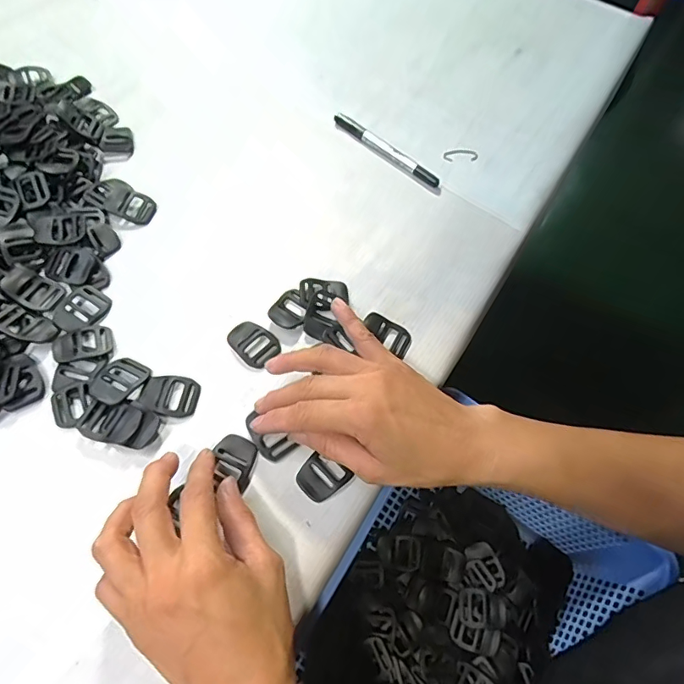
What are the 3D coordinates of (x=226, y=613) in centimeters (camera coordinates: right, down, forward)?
(-5.4, 12.7, 22.0)

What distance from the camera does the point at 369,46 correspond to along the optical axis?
548 millimetres

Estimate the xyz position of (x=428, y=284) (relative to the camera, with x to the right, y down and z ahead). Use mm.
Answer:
(73, -48, 396)

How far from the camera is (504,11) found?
646 millimetres

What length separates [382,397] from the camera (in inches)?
10.56

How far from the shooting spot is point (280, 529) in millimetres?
294

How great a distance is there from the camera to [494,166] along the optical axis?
48.5cm

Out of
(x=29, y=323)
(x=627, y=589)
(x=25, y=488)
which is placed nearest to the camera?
(x=25, y=488)

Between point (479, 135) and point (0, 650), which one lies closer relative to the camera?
point (0, 650)

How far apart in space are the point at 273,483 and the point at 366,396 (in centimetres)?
9.3

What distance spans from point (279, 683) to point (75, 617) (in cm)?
12.7

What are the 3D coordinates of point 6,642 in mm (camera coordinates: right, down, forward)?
(-181, 162, 255)

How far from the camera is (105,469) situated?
0.998 feet

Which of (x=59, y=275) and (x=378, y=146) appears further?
(x=378, y=146)

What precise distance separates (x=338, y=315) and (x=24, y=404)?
8.57 inches

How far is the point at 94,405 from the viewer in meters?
0.315

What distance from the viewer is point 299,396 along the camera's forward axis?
29.3cm

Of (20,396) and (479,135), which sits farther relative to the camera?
(479,135)

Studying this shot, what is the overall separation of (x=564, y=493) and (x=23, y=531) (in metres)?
0.328

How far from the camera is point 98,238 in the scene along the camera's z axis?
383mm

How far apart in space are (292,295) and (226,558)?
0.202 m

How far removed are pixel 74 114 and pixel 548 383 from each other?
758 millimetres

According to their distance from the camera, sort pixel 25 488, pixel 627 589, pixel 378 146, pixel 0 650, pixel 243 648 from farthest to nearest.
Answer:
pixel 378 146 → pixel 627 589 → pixel 25 488 → pixel 0 650 → pixel 243 648
